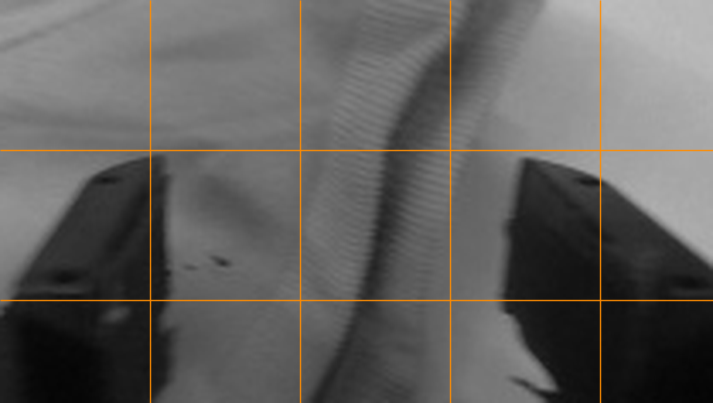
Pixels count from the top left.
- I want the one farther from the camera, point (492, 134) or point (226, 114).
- Point (492, 134).
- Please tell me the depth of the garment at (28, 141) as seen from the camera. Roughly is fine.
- Roughly 11 cm.
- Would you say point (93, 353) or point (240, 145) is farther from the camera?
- Point (240, 145).
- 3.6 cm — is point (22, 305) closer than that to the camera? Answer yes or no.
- No.
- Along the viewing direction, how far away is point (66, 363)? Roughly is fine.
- Roughly 6 cm.
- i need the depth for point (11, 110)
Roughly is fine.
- Roughly 11 cm.
